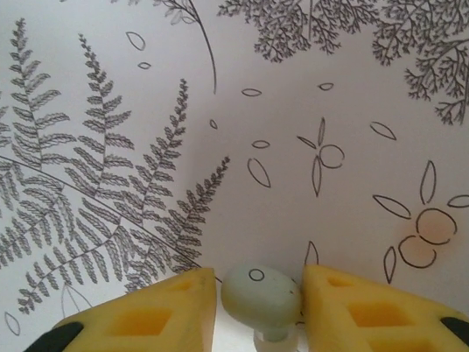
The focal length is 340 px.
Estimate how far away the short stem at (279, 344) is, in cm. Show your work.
Actual size ≈ 1.2 cm
Endpoints: (254, 344), (297, 344)
Apparent size = 297 - 254 = 43 px
Depth = focal length × actual size / apparent size = 340 × 1.2 / 43 = 9.5 cm
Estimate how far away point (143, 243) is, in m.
0.109
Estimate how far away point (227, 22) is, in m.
0.104
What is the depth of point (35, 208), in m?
0.121
